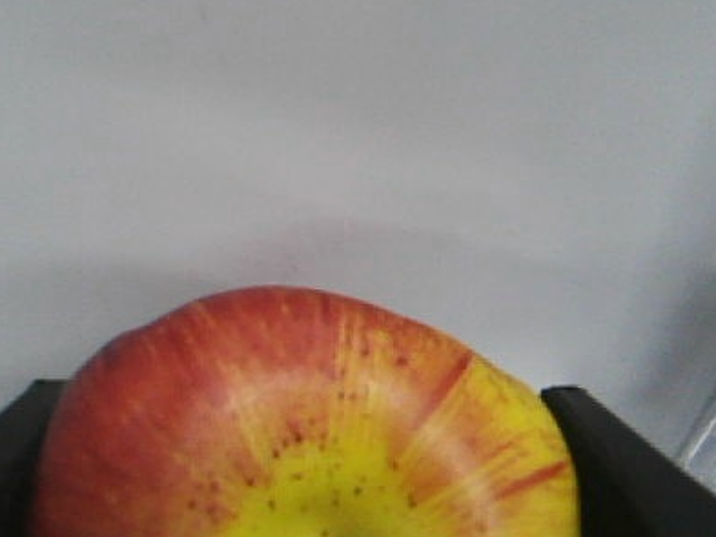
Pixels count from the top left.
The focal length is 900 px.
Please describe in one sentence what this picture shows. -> The picture shows a close view of a red and yellow, speckled, apple-like fruit at the bottom of the frame, with dark gripper parts on either side of it and a plain grey-white surface behind.
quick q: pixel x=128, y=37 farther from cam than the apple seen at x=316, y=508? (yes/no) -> Yes.
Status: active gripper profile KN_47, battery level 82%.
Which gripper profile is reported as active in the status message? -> Gripper profile KN_47
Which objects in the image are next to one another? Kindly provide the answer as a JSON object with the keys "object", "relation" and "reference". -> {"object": "red and yellow apple", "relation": "next to", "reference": "dark gripper fingers"}
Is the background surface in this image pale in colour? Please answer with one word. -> Yes
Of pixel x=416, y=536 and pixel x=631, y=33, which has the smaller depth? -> pixel x=416, y=536
